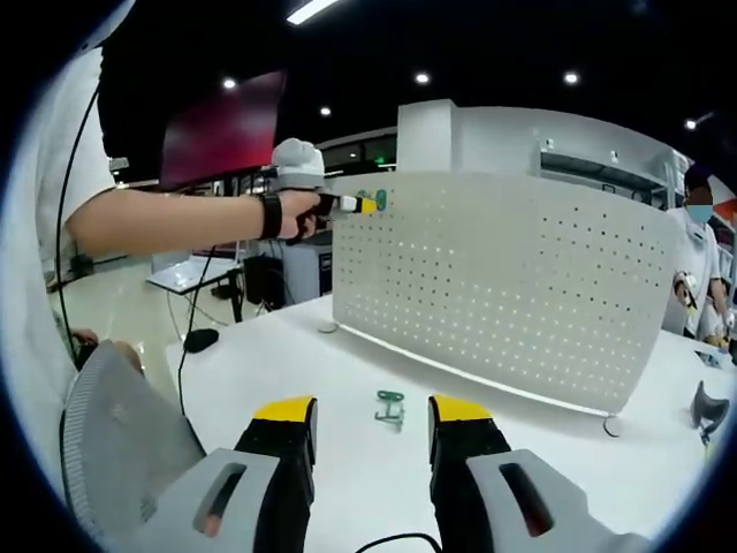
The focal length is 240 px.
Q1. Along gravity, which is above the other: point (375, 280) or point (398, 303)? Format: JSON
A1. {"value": "point (375, 280)"}

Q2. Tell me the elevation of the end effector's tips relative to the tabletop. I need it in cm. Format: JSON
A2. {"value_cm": 19.3}

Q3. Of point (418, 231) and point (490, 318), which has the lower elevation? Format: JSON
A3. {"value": "point (490, 318)"}

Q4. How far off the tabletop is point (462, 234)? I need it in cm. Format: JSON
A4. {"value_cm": 26.3}

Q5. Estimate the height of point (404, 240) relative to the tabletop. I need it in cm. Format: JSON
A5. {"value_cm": 23.9}

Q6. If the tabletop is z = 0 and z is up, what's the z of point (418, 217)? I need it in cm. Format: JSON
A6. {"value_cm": 28.5}

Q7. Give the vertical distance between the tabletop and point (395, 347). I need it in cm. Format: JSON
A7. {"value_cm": 0.0}

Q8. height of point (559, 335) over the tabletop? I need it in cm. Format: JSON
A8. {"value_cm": 13.2}

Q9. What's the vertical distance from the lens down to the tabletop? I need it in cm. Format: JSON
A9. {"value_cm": 28.1}

